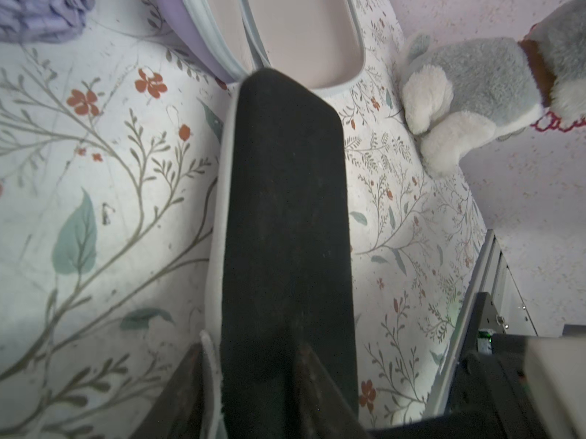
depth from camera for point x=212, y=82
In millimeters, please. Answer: 143 mm
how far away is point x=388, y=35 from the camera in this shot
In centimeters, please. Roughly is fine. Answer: 44 cm
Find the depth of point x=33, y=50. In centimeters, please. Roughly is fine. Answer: 8 cm
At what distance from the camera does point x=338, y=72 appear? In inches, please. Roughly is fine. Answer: 8 in
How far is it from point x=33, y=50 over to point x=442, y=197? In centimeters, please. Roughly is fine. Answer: 47 cm
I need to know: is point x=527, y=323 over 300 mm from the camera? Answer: yes
